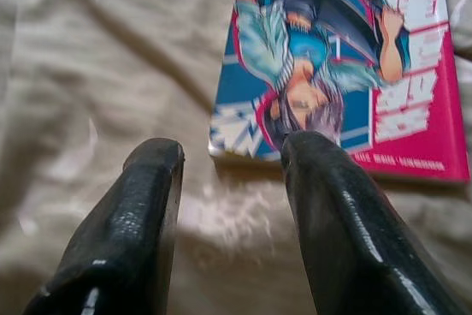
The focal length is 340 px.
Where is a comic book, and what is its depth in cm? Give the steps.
Position in the image: (340, 50)
Edge pixels: (227, 37), (453, 59)
Apparent span = √((453 − 227)² + (59 − 37)²) = 227 px
Physical span ≈ 14.2 cm
Depth = focal length × physical span ÷ apparent span = 340 × 14.2 ÷ 227 = 21.3 cm
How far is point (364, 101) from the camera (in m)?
0.204
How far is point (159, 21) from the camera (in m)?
0.253
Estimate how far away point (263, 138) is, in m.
0.203
